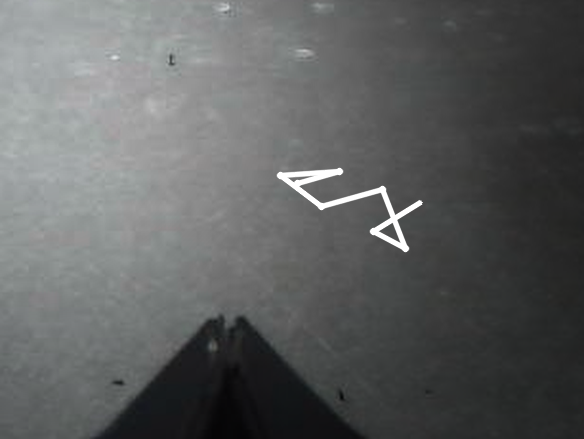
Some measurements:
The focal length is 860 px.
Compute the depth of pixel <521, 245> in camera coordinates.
35.1cm

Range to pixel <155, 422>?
9.7cm

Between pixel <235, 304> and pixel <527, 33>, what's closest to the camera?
pixel <235, 304>

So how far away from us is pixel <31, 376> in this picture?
27.7cm

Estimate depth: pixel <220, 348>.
11.8cm

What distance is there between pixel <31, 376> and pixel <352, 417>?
10.3cm

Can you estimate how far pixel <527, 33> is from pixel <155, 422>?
47.1cm

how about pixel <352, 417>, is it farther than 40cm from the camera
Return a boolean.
false

